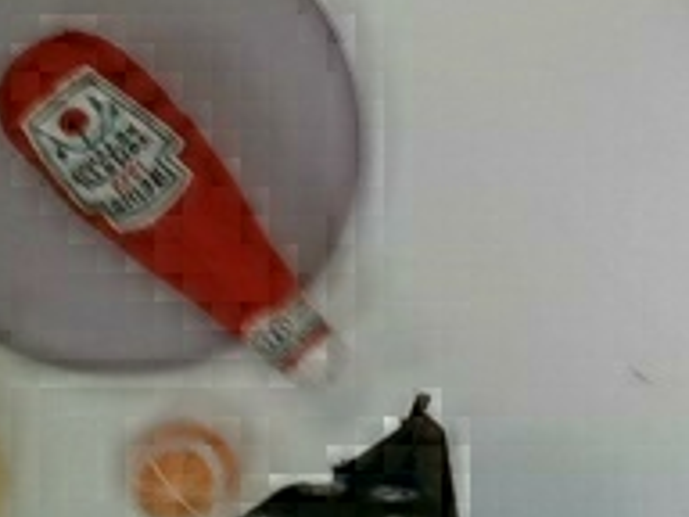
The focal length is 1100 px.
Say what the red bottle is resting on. The red bottle is lying on a round greyish plate, with its neck sticking out over the edge.
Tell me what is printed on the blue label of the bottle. The label isn't blue; it's mostly whitish.
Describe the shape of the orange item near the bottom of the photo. The orange item looks round.
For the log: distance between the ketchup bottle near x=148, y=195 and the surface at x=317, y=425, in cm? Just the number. 14.6
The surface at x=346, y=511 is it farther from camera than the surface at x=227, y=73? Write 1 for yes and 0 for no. 0
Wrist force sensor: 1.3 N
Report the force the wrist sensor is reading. 1.3 N
